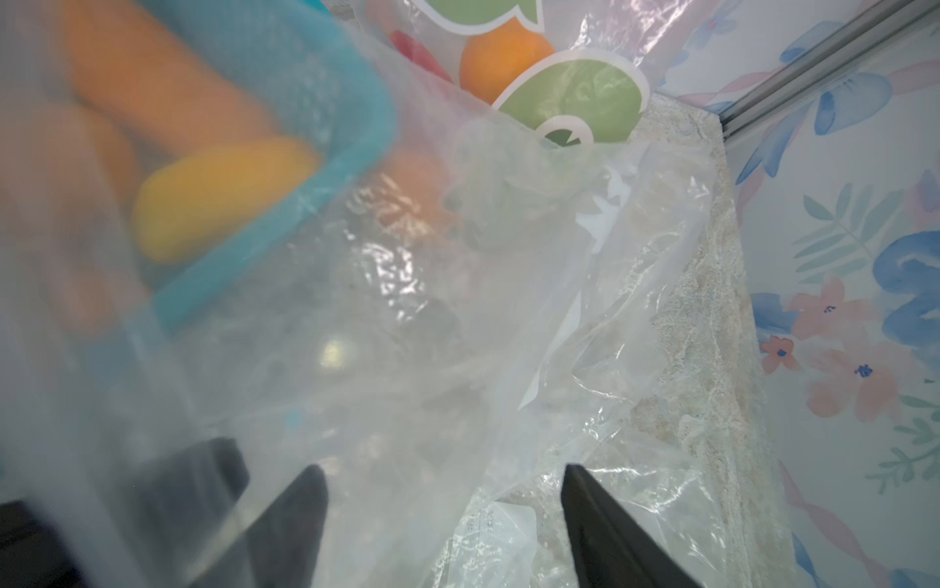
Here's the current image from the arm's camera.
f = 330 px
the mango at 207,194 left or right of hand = left
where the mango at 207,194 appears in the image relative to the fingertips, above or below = above
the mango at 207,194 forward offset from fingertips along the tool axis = 14.4 centimeters
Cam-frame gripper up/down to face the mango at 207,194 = up
